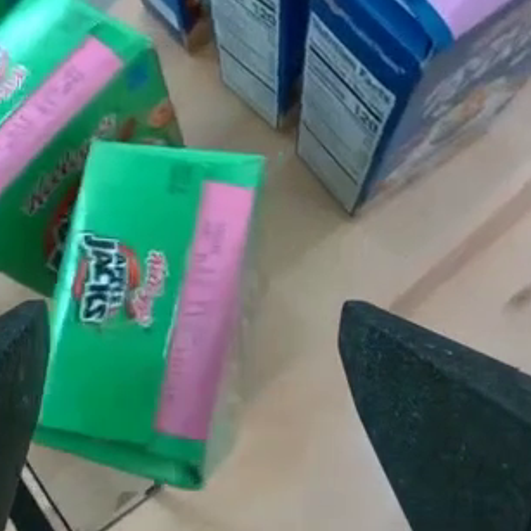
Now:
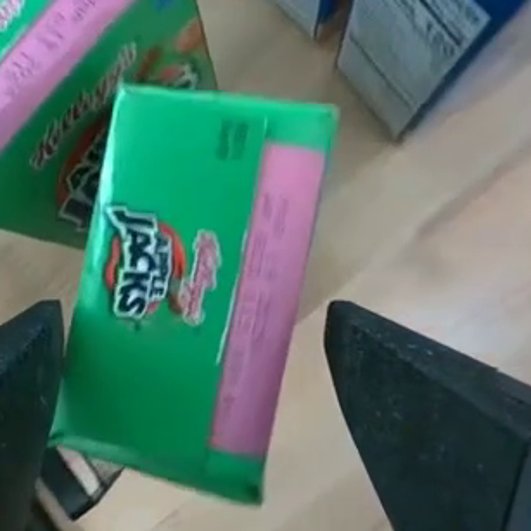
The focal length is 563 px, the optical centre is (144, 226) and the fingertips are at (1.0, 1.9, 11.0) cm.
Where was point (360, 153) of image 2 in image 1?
[323, 227]
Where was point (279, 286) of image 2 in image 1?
[216, 292]
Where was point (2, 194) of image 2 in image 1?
[0, 234]
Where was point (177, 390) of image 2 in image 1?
[128, 381]
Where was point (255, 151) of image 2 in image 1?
[196, 187]
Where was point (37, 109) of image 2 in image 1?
[31, 161]
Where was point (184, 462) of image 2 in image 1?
[131, 445]
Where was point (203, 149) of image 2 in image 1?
[156, 186]
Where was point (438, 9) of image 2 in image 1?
[360, 94]
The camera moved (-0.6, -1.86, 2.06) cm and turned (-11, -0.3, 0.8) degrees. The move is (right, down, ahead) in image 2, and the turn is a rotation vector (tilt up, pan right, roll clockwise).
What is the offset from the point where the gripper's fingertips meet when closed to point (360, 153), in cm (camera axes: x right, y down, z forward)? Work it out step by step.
Same point in image 1: (323, 227)
Lens distortion: small
Corrected for the turn = (323, 227) rotated by (11, 0.3, -0.8) degrees = (329, 115)
Shift in y = 115 - 153 = -38 px
Pixels from centre = 115 - 226 = -111 px
Depth = (focal length * move down - pixels from centre * move ahead) / shift = (563 * (-1.86) - (-111) * 2.06) / (-38) = (-1047.18 - (-228.66)) / (-38) = -818.52 / (-38) = 21.5 cm
Right of the camera = (x - centre x) * depth / focal length = (360 - 144) * 21.5 / 563 = 8.2 cm
Down from the camera = (y - centre y) * depth / focal length = (153 - 226) * 21.5 / 563 = -2.8 cm
Offset = (right, down, depth) - fingertips = (8.2, -2.8, 21.5) - (1.0, 1.9, 11.0) = (7.2, -4.7, 10.5) cm
Would the fingertips close on that exact spot? no
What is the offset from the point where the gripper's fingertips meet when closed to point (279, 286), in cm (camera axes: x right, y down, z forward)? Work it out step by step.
Same point in image 1: (216, 292)
Lens distortion: small
Corrected for the turn = (216, 292) rotated by (11, 0.3, -0.8) degrees = (219, 183)
Shift in y = 183 - 286 = -103 px
Pixels from centre = 183 - 226 = -43 px
Depth = (focal length * move down - pixels from centre * move ahead) / shift = (563 * (-1.86) - (-43) * 2.06) / (-103) = (-1047.18 - (-88.58)) / (-103) = -958.6 / (-103) = 9.3 cm
Right of the camera = (x - centre x) * depth / focal length = (279 - 144) * 9.3 / 563 = 2.2 cm
Down from the camera = (y - centre y) * depth / focal length = (286 - 226) * 9.3 / 563 = 1.0 cm
Offset = (right, down, depth) - fingertips = (2.2, 1.0, 9.3) - (1.0, 1.9, 11.0) = (1.2, -0.9, -1.7) cm
Would the fingertips close on that exact spot? maybe
